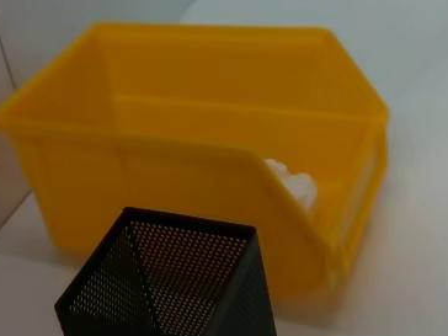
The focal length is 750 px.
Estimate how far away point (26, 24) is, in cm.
59.0
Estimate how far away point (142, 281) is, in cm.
39.3
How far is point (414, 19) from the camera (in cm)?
72.1
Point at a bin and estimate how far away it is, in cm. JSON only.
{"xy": [202, 143], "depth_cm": 39.9}
